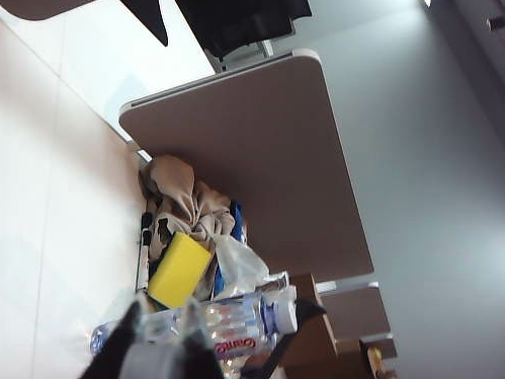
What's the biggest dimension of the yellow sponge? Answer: 4.0 inches.
